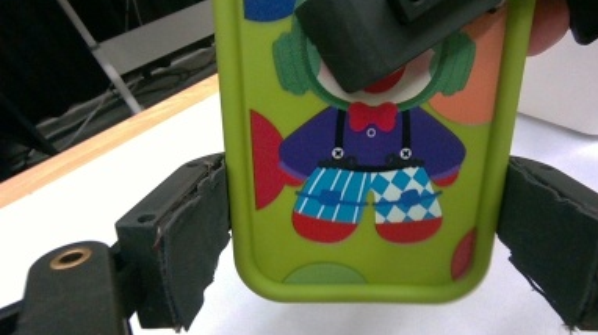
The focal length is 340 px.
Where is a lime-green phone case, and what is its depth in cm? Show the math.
Pixel: (367, 169)
Edge pixels: (224, 138), (509, 138)
Apparent size = 509 - 224 = 285 px
Actual size ≈ 7.0 cm
Distance = focal length · actual size / apparent size = 340 · 7.0 / 285 = 8.4 cm
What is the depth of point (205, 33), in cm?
165.2
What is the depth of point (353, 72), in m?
0.079
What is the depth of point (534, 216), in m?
0.076
